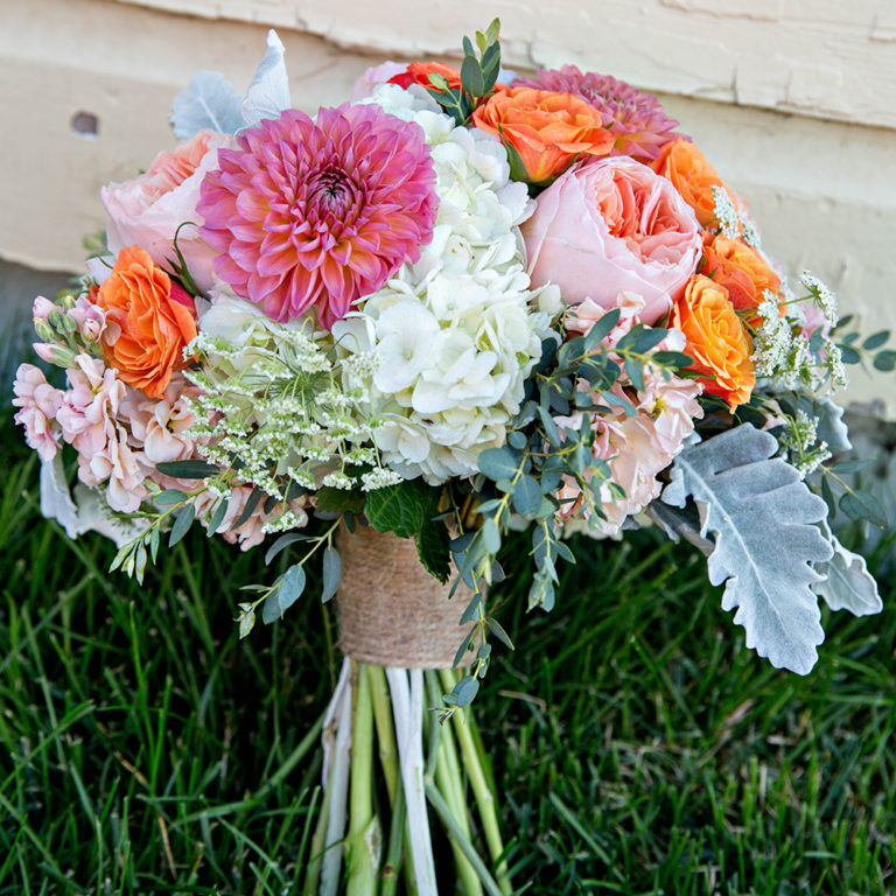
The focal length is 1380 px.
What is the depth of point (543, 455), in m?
0.530
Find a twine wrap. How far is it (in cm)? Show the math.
Location: (394, 604)
Edge pixels: (340, 529), (443, 667)
Apparent span = √((443 − 340)² + (667 − 529)²) = 172 px
Physical span ≈ 8.0 cm
Distance = focal length × physical span / apparent span = 1380 × 8.0 / 172 = 64.2 cm
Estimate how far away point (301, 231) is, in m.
0.518
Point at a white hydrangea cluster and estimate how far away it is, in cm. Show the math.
Location: (452, 312)
Edge pixels: (434, 483), (469, 133)
Apparent span = √((469 − 434)² + (483 − 133)²) = 352 px
Physical span ≈ 13.4 cm
Distance = focal length × physical span / apparent span = 1380 × 13.4 / 352 = 52.5 cm
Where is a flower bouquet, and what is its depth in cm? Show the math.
Location: (442, 399)
Edge pixels: (36, 315), (876, 504)
Apparent span = √((876 − 36)² + (504 − 315)²) = 861 px
Physical span ≈ 34.2 cm
Distance = focal length × physical span / apparent span = 1380 × 34.2 / 861 = 54.8 cm
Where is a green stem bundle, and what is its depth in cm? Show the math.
Location: (404, 793)
Edge pixels: (380, 667), (422, 894)
Apparent span = √((422 − 380)² + (894 − 667)²) = 231 px
Physical span ≈ 11.0 cm
Distance = focal length × physical span / apparent span = 1380 × 11.0 / 231 = 65.7 cm
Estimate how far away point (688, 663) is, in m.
0.842
